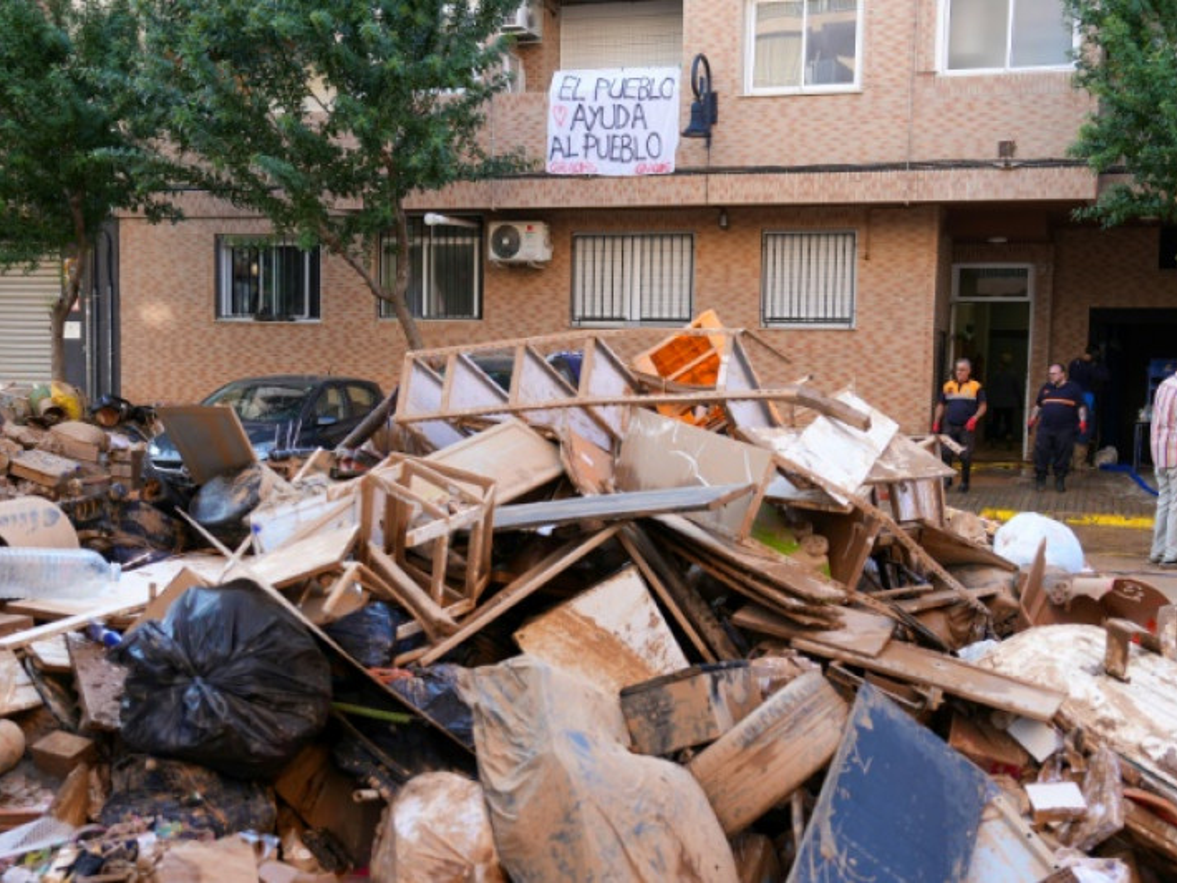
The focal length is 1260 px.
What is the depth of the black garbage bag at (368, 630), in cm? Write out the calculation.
Edges: (323, 626), (400, 625)
Real size ~ 31.9 cm
Apparent size = sqrt((400 - 323)**2 + (626 - 625)**2) = 77 px
Distance from the camera = focal length * real size / apparent size = 1260 * 31.9 / 77 = 522.0 cm
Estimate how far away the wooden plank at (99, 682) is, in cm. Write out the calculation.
Edges: (82, 634), (101, 731)
Real size ~ 39.5 cm
Apparent size = sqrt((101 - 82)**2 + (731 - 634)**2) = 99 px
Distance from the camera = focal length * real size / apparent size = 1260 * 39.5 / 99 = 502.7 cm
